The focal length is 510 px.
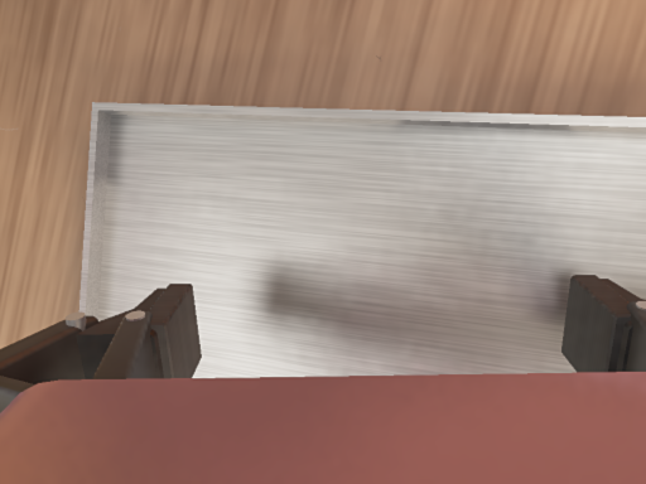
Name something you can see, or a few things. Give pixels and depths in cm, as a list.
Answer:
- tray (362, 232): 17.3 cm

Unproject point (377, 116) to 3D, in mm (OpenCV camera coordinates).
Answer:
(17, -40, 163)

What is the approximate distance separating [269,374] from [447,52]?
12.6cm

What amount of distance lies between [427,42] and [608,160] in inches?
2.66

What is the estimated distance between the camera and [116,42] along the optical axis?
200 mm

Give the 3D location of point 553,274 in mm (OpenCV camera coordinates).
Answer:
(71, 10, 157)

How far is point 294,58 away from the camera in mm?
181

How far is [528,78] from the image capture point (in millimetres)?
161

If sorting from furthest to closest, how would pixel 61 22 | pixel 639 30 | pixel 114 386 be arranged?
pixel 61 22 > pixel 639 30 > pixel 114 386

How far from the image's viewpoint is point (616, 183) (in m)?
0.152

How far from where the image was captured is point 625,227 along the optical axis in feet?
0.499

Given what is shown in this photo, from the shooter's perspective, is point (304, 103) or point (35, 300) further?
point (35, 300)

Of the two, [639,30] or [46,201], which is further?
[46,201]

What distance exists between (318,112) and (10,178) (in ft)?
0.455

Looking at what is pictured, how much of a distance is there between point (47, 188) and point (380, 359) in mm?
151

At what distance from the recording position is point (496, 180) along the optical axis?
161 mm

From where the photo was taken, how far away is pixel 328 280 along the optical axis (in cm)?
17.6

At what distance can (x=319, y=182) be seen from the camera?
0.579 feet
